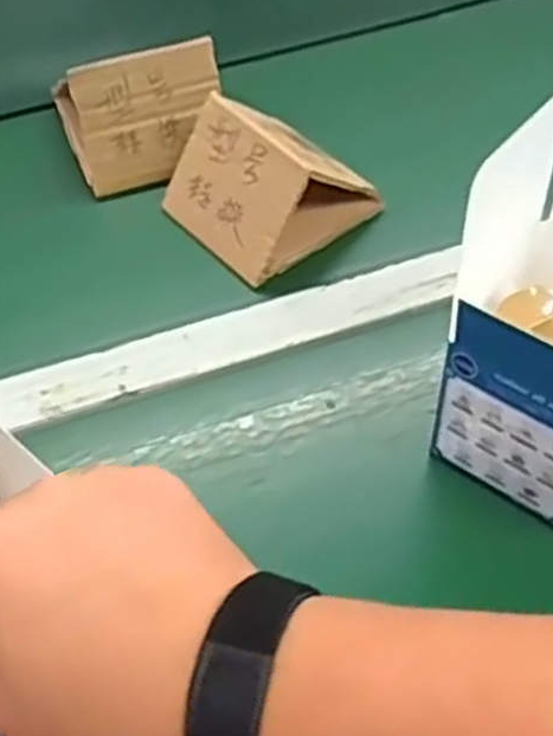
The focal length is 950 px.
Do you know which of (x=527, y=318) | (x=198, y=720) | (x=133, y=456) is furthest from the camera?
(x=133, y=456)

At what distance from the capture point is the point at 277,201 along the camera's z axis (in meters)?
0.59

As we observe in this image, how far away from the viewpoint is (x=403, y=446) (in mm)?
524

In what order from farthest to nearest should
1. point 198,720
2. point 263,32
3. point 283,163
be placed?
point 263,32, point 283,163, point 198,720

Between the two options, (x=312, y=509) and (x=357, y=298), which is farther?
(x=357, y=298)

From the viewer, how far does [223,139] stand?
1.993ft

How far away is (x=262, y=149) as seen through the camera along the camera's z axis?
0.59m

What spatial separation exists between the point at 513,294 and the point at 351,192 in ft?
0.60

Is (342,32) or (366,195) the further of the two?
(342,32)

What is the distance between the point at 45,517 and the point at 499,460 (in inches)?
10.65

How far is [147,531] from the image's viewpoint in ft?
0.94

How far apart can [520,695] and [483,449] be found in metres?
0.25

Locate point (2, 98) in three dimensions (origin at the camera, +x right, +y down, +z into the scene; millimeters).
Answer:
(-215, -211, 745)

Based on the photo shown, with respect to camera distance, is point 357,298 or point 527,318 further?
point 357,298

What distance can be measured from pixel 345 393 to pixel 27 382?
185 millimetres

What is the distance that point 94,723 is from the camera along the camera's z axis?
0.26 metres

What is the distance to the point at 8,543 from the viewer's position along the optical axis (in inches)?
10.81

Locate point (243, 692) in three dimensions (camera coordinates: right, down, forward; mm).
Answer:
(-9, 89, 255)

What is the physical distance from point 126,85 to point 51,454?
26.3cm

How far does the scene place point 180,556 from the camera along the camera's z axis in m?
0.28

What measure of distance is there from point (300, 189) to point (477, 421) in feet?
0.62

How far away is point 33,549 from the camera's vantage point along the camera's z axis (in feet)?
0.90

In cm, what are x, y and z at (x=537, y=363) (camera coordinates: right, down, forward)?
(11.2, -0.1, 41.5)
